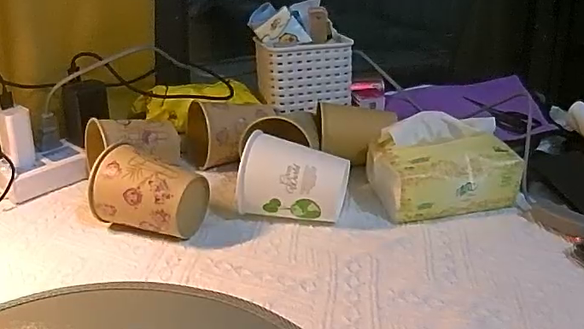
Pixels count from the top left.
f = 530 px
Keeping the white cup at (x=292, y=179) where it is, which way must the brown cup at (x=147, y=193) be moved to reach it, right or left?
right

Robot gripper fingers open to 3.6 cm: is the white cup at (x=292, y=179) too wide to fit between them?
yes

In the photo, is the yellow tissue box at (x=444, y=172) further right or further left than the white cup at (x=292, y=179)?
right

